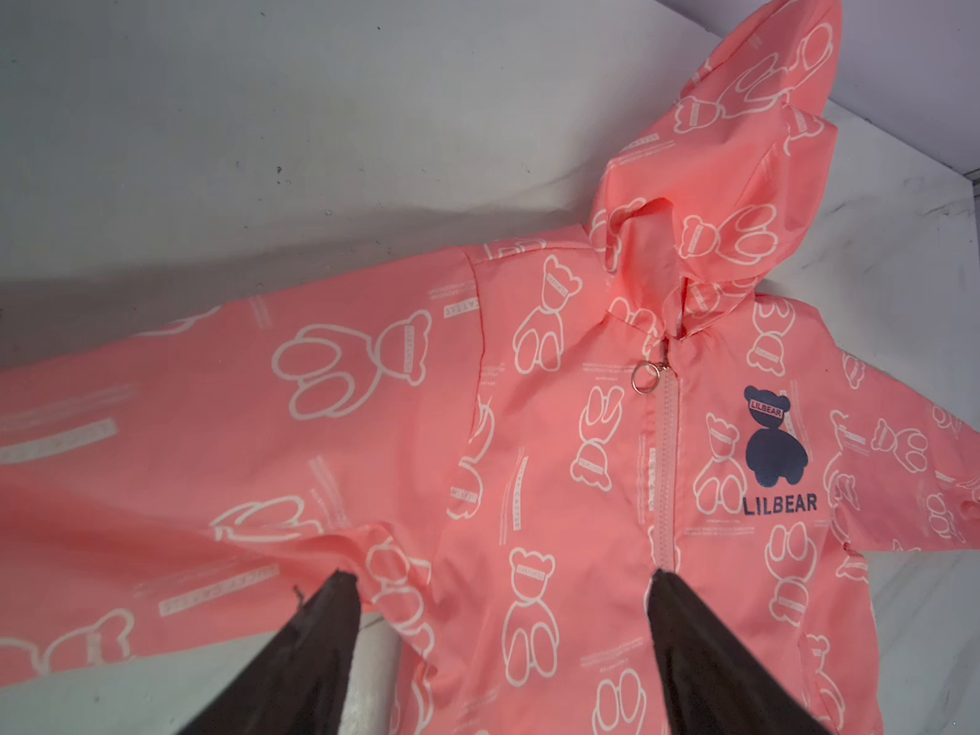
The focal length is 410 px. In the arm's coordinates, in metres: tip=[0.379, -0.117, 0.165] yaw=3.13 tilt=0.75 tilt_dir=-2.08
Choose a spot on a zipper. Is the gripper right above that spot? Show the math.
Zipper: pixel (665, 471)
Where the gripper would land: (420, 514)
Gap right in the picture ~ 0.179 m
Gap up in the picture ~ 0.011 m
Picture right, in the arm's axes = (cos(yaw), sin(yaw)) = (cos(3.13), sin(3.13)) = (-1.000, 0.012)
Picture up, in the arm's axes = (-sin(yaw), cos(yaw)) = (-0.012, -1.000)
Move = gap right * picture right + gap up * picture up = 0.179 * (-1.000, 0.012) + 0.011 * (-0.012, -1.000) = (-0.179, -0.009) m
Goal = tip + move = (0.379, -0.117) + (-0.179, -0.009) = (0.200, -0.126) m
Length of the move = sqrt((-0.179)**2 + (-0.009)**2) = 0.179 m
Lined up (within 0.02 m)? 0.179 >= 0.02, so no
